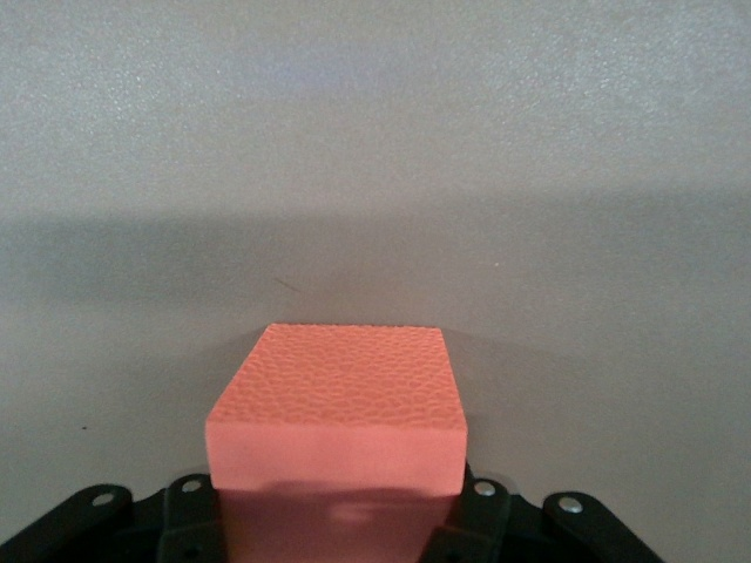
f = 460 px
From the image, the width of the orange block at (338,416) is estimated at 0.059 meters.
